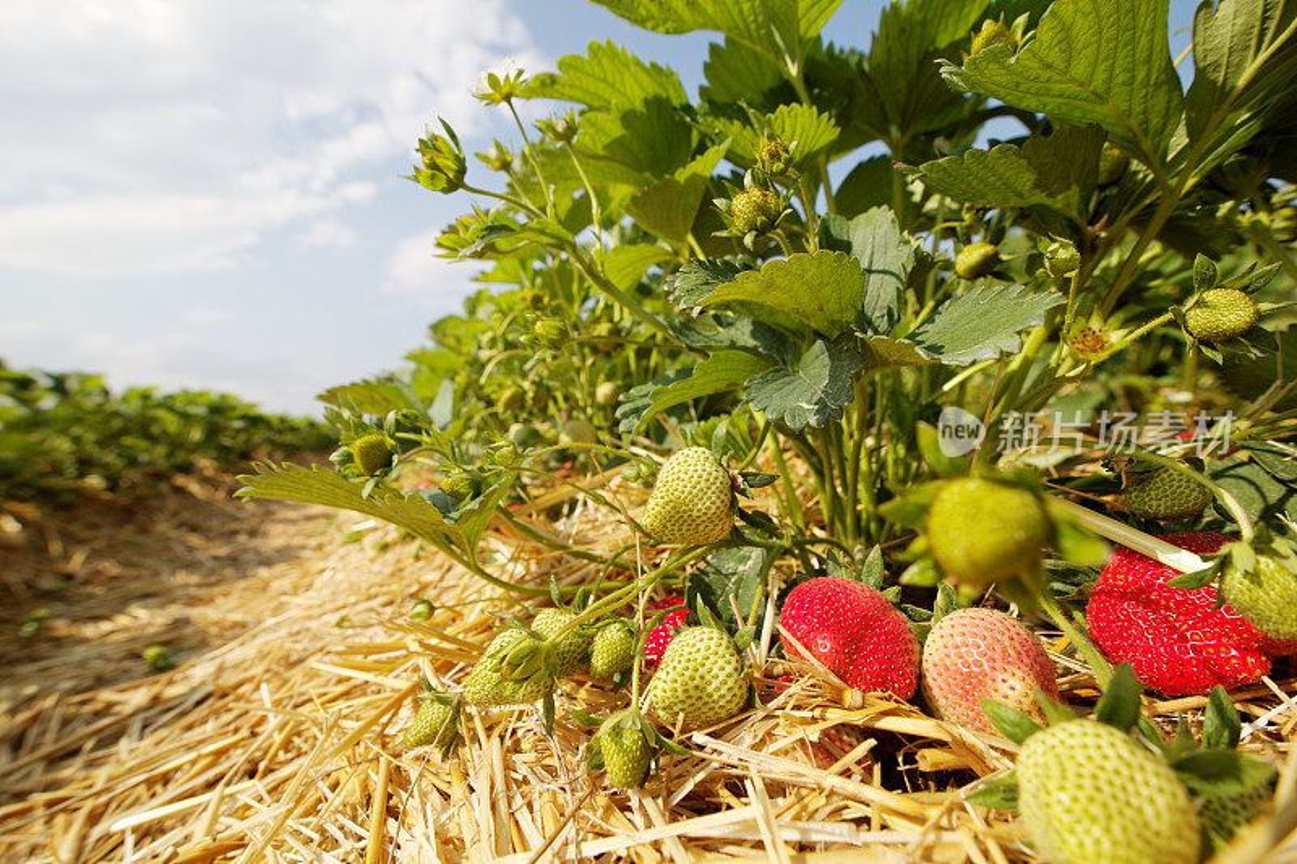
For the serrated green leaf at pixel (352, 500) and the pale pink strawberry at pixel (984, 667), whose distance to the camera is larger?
The serrated green leaf.

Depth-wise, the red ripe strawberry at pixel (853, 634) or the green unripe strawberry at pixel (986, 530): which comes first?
The green unripe strawberry.

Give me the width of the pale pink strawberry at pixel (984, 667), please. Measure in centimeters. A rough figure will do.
3 centimeters.

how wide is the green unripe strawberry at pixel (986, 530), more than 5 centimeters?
No.

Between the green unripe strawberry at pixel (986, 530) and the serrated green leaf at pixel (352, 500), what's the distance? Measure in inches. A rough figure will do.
7 inches.

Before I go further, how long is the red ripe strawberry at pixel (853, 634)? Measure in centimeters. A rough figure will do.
4 centimeters.

